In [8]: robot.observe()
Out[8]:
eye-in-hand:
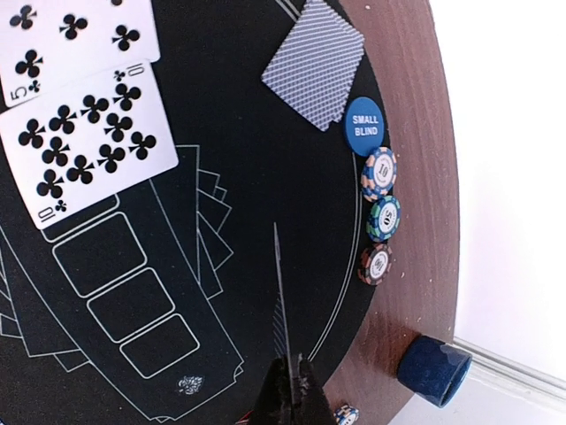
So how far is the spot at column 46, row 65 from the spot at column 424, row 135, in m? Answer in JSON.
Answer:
{"estimate_m": 0.331}
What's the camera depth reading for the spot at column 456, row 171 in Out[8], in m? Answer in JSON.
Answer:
{"estimate_m": 0.366}
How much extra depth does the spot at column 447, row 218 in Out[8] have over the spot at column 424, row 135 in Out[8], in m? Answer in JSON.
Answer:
{"estimate_m": 0.071}
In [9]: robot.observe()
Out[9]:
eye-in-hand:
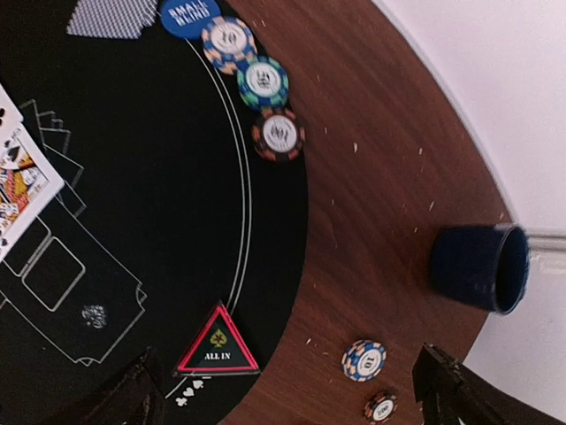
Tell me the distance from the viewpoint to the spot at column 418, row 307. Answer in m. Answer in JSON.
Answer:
{"estimate_m": 0.289}
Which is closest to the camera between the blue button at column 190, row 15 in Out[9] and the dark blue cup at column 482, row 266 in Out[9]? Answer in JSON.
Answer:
{"estimate": "blue button"}
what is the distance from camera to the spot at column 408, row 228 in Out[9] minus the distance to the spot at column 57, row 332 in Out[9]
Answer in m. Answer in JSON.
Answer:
{"estimate_m": 0.122}
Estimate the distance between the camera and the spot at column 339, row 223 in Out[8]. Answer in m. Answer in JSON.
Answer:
{"estimate_m": 0.236}
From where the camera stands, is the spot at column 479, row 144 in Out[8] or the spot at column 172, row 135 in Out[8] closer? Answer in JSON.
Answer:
{"estimate": "spot at column 172, row 135 in Out[8]"}
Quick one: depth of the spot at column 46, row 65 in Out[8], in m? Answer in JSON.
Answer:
{"estimate_m": 0.101}
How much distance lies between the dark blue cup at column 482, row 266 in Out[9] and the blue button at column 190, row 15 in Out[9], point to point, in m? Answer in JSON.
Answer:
{"estimate_m": 0.323}
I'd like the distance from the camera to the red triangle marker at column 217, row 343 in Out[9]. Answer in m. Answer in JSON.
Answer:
{"estimate_m": 0.202}
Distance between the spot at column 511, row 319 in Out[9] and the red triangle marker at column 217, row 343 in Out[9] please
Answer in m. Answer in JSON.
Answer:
{"estimate_m": 0.439}
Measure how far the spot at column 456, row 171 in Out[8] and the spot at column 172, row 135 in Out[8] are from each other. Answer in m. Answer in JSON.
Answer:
{"estimate_m": 0.366}
